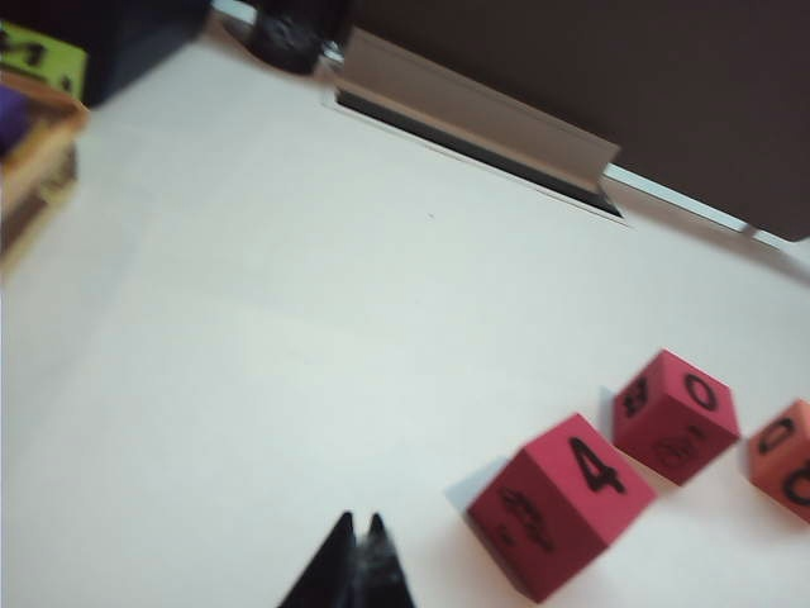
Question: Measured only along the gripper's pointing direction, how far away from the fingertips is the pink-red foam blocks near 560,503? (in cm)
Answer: 10.1

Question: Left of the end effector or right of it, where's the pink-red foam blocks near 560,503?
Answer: right

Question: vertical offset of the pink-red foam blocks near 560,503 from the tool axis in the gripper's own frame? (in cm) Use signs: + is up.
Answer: -10.4

